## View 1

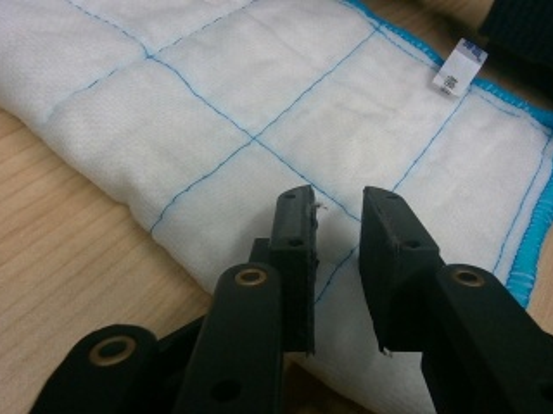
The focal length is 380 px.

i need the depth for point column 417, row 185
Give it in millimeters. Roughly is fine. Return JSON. {"value_mm": 132}
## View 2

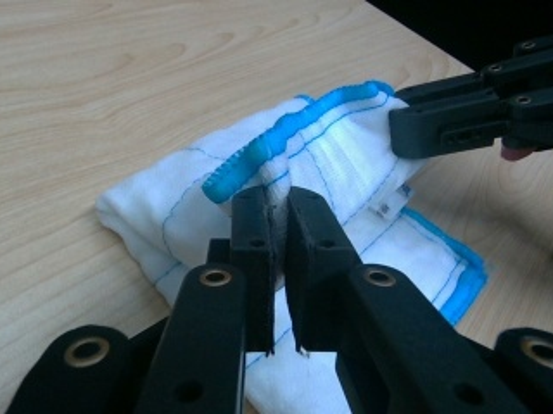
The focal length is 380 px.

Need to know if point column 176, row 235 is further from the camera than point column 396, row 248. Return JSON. {"value": false}
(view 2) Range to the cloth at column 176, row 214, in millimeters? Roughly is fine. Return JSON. {"value_mm": 126}
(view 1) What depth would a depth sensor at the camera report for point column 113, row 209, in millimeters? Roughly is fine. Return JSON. {"value_mm": 112}
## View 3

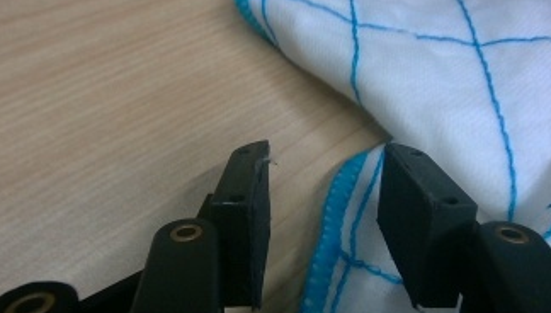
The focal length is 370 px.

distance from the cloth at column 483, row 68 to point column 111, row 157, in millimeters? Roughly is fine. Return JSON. {"value_mm": 132}
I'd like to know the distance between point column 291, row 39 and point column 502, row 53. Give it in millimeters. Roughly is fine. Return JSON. {"value_mm": 81}
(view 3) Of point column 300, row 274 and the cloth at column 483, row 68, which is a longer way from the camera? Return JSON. {"value": "cloth at column 483, row 68"}
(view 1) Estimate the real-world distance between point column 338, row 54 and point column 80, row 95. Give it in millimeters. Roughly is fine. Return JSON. {"value_mm": 102}
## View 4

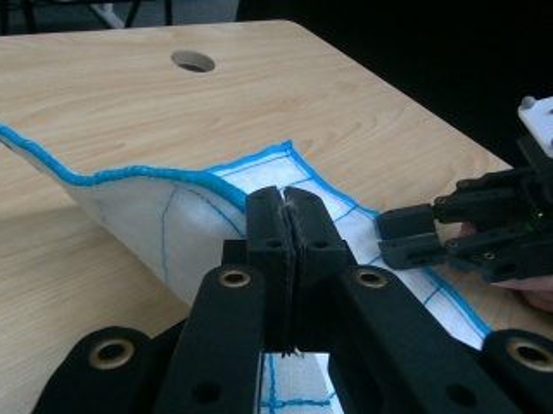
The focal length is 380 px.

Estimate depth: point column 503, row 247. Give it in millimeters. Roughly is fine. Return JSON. {"value_mm": 233}
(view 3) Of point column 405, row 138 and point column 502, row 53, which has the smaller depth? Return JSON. {"value": "point column 405, row 138"}
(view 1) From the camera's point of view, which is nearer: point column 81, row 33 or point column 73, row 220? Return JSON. {"value": "point column 73, row 220"}
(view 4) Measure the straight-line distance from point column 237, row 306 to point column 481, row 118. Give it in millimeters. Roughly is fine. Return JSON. {"value_mm": 702}
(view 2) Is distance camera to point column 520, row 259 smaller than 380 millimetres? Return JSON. {"value": true}
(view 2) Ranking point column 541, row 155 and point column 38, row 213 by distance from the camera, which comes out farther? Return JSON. {"value": "point column 541, row 155"}
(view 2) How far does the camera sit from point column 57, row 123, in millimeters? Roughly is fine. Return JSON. {"value_mm": 181}
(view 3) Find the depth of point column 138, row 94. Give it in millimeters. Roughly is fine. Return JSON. {"value_mm": 125}
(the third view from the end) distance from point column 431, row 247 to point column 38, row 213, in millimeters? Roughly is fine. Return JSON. {"value_mm": 192}
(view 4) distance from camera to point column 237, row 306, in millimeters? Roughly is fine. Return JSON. {"value_mm": 65}
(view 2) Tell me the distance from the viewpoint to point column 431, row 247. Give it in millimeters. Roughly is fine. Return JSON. {"value_mm": 207}
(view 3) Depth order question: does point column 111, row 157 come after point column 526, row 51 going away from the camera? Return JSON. {"value": false}
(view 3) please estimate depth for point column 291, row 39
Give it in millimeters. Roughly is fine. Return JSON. {"value_mm": 124}
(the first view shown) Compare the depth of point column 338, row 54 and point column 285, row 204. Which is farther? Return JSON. {"value": "point column 338, row 54"}
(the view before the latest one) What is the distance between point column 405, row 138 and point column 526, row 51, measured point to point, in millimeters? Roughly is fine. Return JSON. {"value_mm": 72}
